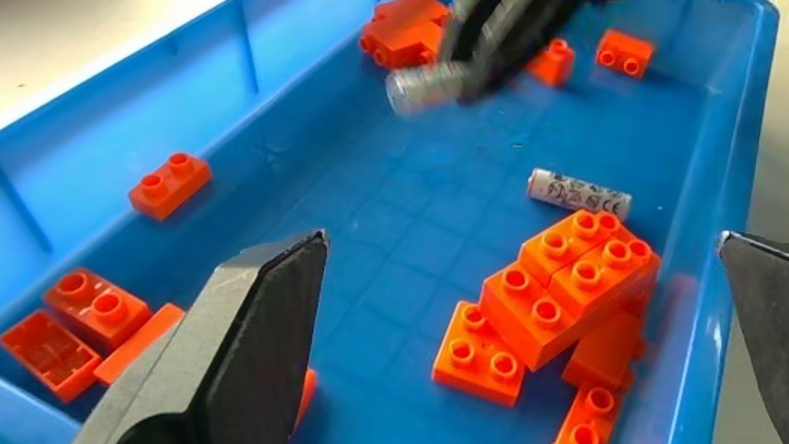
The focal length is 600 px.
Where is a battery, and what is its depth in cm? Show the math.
Pixel: (552, 188)
Endpoints: (528, 181), (629, 209)
Span in the image = √((629 - 528)² + (209 - 181)²) = 105 px
Physical span ≈ 4.5 cm
Depth = focal length · physical span / span in the image = 600 · 4.5 / 105 = 25.7 cm
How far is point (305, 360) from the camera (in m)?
0.090
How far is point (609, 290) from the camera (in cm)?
18.9
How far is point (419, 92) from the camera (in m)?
0.239
